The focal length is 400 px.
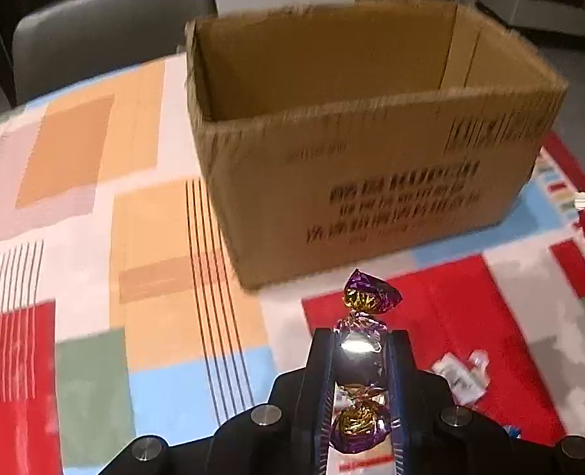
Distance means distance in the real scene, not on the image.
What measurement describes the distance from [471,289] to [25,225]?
0.436 metres

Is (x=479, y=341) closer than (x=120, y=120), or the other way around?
(x=479, y=341)

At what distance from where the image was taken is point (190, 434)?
23.9 centimetres

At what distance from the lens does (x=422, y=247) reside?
31.1 cm

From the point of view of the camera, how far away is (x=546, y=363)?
0.803ft

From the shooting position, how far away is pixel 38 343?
0.279 meters

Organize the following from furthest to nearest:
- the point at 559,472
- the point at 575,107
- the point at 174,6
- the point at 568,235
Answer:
the point at 575,107, the point at 174,6, the point at 568,235, the point at 559,472

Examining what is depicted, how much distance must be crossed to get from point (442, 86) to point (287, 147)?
0.239 meters

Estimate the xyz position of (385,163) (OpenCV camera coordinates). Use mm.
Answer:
(52, -42, 214)

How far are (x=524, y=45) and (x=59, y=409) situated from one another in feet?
1.461

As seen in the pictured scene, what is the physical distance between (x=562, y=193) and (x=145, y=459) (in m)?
0.417

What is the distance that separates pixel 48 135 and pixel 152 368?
35.4cm

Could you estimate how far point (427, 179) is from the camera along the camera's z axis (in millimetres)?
235

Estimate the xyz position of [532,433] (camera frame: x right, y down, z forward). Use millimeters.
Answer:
(165, 142, 217)

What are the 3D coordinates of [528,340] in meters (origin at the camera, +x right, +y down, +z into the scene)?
(0.179, 0.081, 0.258)

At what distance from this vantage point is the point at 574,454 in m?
0.053

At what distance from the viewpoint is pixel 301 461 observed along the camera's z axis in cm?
7.0

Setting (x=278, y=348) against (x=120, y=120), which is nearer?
(x=278, y=348)

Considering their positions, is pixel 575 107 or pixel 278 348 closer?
pixel 278 348

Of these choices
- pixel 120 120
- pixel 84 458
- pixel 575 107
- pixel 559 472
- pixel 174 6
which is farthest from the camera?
pixel 575 107

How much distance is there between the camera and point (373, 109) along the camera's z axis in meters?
0.181

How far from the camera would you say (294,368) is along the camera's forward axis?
10.35 inches
